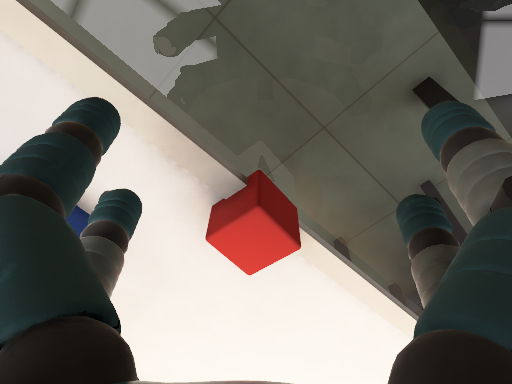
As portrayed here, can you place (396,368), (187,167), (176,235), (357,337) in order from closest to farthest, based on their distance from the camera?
1. (396,368)
2. (187,167)
3. (176,235)
4. (357,337)

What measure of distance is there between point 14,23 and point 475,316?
0.588 feet

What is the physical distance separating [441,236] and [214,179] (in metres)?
0.11

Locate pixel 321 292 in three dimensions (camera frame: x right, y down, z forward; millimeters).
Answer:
(45, 69, 239)

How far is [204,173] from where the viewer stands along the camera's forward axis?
18.1 cm

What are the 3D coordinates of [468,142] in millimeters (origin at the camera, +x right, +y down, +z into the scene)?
(55, -13, 91)

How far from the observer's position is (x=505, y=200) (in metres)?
0.07

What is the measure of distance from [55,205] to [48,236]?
19 mm

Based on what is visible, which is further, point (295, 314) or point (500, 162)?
point (295, 314)

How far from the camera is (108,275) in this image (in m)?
0.11

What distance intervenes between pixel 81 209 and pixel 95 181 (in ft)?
0.08

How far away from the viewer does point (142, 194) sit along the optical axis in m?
0.19

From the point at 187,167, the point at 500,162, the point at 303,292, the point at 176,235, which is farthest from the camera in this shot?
the point at 303,292

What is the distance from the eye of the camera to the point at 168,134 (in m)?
0.17

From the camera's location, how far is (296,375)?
0.31 metres

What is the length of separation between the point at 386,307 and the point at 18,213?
0.24 meters

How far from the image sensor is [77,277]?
0.05 metres

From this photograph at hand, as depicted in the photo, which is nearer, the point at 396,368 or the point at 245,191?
the point at 396,368

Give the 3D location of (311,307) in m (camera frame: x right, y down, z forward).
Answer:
(0.040, 0.082, 0.249)

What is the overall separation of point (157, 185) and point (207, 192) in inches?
1.07

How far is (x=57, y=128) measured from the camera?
0.312ft

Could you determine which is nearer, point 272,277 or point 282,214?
point 282,214

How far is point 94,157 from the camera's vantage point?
9.9cm
